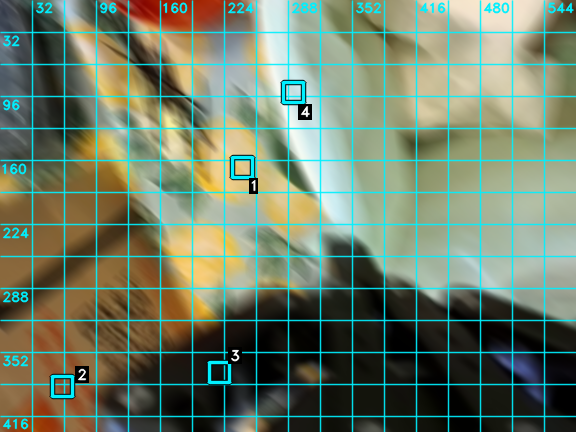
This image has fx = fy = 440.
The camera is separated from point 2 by 31 centimeters.
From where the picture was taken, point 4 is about 19 centimeters away.
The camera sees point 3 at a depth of 10 centimeters.
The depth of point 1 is 42 centimeters.
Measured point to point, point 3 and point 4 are 13 centimeters apart.
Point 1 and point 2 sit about 23 centimeters from each other.
